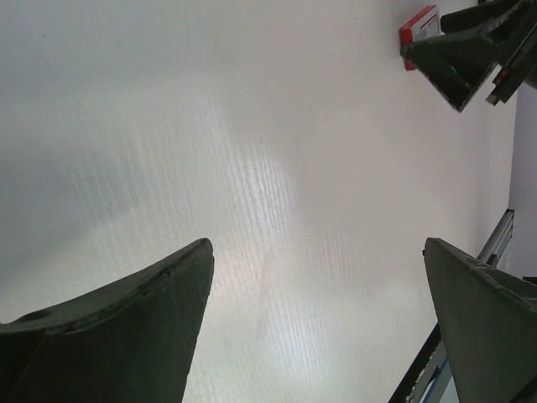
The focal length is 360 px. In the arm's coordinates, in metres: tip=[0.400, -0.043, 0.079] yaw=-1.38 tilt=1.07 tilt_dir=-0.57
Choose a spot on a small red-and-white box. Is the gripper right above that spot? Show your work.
Small red-and-white box: pixel (420, 28)
Where the gripper would land: (213, 222)
Offset right in the picture ~ 0.233 m
Offset up in the picture ~ 0.143 m
Picture right, in the arm's axes = (cos(yaw), sin(yaw)) = (cos(-1.38), sin(-1.38)) = (0.190, -0.982)
Picture up, in the arm's axes = (-sin(yaw), cos(yaw)) = (0.982, 0.190)
Move = offset right * picture right + offset up * picture up = 0.233 * (0.190, -0.982) + 0.143 * (0.982, 0.190) = (0.185, -0.202) m
Target = tip + move = (0.400, -0.043) + (0.185, -0.202) = (0.585, -0.245) m
Length of the move = sqrt(0.185**2 + (-0.202)**2) = 0.274 m
Lined up (within 0.02 m)? 0.274 >= 0.02, so no
